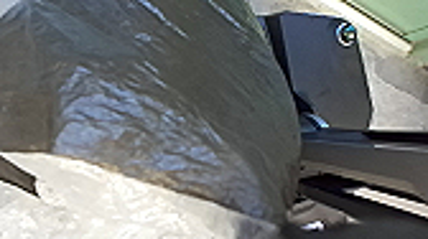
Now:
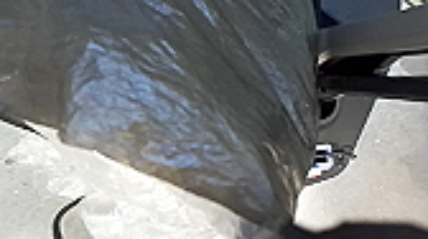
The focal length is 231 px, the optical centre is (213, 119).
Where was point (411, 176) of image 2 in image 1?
hidden
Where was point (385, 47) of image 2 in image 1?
[350, 172]
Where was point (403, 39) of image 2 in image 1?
[364, 171]
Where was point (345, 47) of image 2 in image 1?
[314, 162]
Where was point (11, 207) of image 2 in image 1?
out of view
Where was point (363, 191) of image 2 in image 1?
out of view
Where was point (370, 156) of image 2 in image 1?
hidden
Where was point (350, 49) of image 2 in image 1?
[319, 165]
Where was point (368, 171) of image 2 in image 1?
hidden
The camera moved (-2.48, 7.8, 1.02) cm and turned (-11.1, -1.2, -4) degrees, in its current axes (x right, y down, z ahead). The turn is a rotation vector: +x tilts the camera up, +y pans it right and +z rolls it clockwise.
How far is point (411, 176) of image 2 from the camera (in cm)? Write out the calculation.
In image 1: hidden, so can't triangulate
Depth: about 118.6 cm
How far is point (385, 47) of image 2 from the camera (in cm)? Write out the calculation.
In image 1: (350, 172)
Lens distortion: small
Corrected for the turn = (350, 172) rotated by (11.1, 1.2, 4) degrees = (350, 136)
Disparity in y = 136 - 47 = 89 px
Pixels from centre = 136 - 119 = 17 px
Depth = (focal length * move down - pixels from centre * move ahead) / disparity = (231 * 7.8 - 17 * 1.02) / 89 = (1801.8 - 17.34) / 89 = 1784.46 / 89 = 20.1 cm
